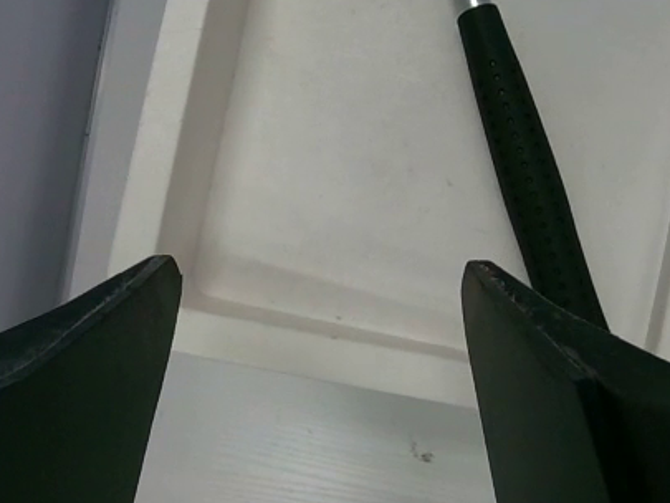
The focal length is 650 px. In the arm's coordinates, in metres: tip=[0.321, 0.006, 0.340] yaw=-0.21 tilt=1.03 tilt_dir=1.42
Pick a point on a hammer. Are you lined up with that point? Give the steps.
Hammer: pixel (523, 161)
Going straight down, the gripper lands at: (348, 277)
Gap right in the picture ≈ 0.060 m
Gap up in the picture ≈ 0.039 m
Picture right, in the arm's axes = (cos(yaw), sin(yaw)) = (cos(-0.21), sin(-0.21)) = (0.978, -0.208)
Picture up, in the arm's axes = (-sin(yaw), cos(yaw)) = (0.208, 0.978)
Move = gap right × picture right + gap up × picture up = 0.060 × (0.978, -0.208) + 0.039 × (0.208, 0.978) = (0.067, 0.026) m
Goal = tip + move = (0.321, 0.006) + (0.067, 0.026) = (0.388, 0.032) m
Distance to move = √(0.067² + 0.026²) = 0.072 m
Lined up (within 0.02 m)? 0.072 ≥ 0.02, so no
